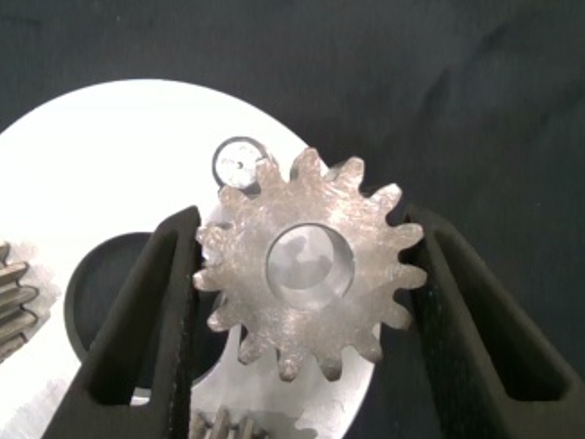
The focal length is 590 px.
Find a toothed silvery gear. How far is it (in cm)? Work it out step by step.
Pixel: (306, 272)
Edge pixels: (305, 150), (313, 355)
Size in pixels = sqrt((313 - 305)^2 + (355 - 150)^2) = 205 px
Actual size ≈ 3.6 cm
Depth = focal length * actual size / size in pixels = 590 * 3.6 / 205 = 10.4 cm
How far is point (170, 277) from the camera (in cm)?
10.0
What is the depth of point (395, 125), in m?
0.167
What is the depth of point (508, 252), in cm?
16.9
